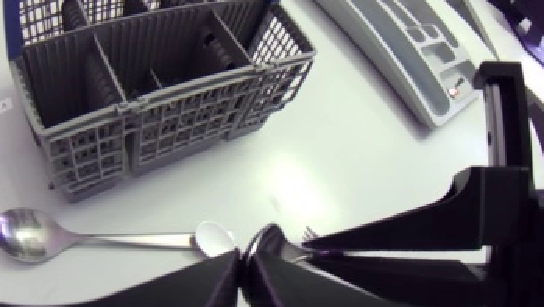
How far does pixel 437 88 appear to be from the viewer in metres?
0.508

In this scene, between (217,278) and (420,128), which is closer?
(217,278)

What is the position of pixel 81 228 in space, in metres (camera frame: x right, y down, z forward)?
(-0.154, 0.060, 0.253)

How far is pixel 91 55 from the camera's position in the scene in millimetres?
225

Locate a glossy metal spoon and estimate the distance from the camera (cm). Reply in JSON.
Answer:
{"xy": [22, 234], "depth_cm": 20.9}

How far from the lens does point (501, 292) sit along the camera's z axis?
10.7 centimetres

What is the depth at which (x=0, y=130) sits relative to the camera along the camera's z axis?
258mm

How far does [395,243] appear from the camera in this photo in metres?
0.128

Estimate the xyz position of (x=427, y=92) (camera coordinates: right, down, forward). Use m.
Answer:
(0.250, -0.098, 0.522)

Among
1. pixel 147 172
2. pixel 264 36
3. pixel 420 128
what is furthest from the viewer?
pixel 420 128

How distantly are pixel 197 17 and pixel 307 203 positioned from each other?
203 mm

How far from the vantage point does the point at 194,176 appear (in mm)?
316

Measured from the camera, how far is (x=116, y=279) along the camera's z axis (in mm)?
245

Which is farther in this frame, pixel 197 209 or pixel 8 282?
pixel 197 209

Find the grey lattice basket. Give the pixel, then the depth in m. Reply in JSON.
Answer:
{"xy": [158, 61], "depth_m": 0.283}

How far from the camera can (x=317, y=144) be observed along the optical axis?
1.284ft

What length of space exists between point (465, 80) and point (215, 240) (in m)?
0.601

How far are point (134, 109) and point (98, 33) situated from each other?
7.7 cm

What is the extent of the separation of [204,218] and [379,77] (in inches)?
13.66
